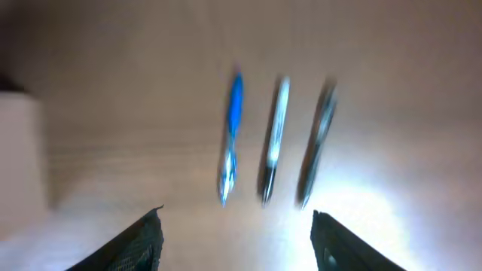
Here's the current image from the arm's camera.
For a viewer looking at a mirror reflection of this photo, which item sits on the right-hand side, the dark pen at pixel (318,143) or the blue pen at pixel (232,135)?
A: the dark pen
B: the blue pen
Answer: B
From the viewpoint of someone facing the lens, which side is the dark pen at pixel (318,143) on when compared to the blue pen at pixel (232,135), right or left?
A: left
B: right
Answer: A
